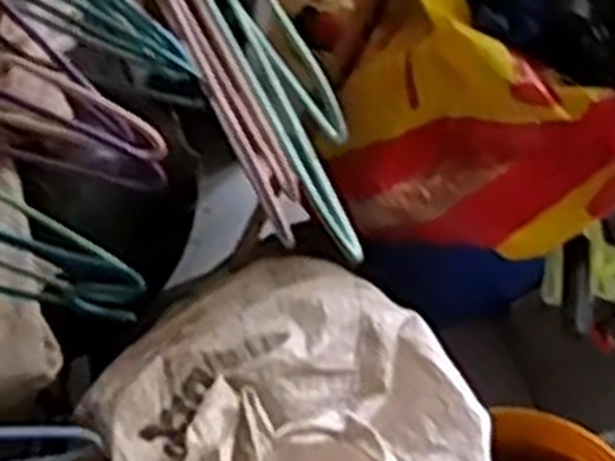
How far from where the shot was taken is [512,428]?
1054mm

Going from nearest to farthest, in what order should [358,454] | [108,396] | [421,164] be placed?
[358,454]
[108,396]
[421,164]

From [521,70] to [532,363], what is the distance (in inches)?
27.67

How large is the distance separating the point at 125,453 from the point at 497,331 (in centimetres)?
81.9

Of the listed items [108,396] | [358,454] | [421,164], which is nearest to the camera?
[358,454]

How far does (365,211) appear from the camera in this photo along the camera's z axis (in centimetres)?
99.3

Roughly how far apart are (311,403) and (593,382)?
784mm

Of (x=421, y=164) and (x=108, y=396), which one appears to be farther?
(x=421, y=164)

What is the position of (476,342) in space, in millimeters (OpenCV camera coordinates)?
(241, 157, 1542)

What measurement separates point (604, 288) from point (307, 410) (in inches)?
15.04

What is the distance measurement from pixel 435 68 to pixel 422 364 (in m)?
0.258

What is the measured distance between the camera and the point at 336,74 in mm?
1240

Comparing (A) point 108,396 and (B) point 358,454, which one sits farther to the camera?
(A) point 108,396

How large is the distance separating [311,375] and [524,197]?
25.3 centimetres

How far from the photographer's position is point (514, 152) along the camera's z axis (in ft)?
3.151

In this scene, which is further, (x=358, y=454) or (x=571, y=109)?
(x=571, y=109)

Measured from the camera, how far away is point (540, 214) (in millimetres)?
969

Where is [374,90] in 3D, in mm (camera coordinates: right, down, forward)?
(61, -126, 981)

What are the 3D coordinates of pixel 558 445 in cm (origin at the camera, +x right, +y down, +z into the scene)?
(24.7, 20.9, 106.5)

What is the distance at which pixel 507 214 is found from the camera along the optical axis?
96.7cm

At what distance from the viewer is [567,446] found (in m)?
1.060

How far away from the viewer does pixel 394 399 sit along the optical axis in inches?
34.13

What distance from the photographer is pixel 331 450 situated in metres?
0.827
